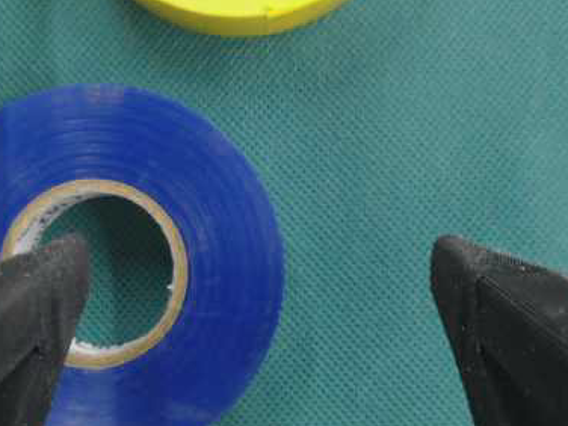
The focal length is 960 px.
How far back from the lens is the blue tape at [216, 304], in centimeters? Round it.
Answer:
19 centimeters or so.
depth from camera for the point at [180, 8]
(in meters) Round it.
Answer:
0.19 meters or so.
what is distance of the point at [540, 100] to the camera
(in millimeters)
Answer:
It's 209 millimeters away.
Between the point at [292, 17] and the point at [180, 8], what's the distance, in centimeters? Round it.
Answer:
About 2 centimeters apart.
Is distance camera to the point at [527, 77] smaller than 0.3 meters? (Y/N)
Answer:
Y
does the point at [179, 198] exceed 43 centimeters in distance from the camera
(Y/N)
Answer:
N
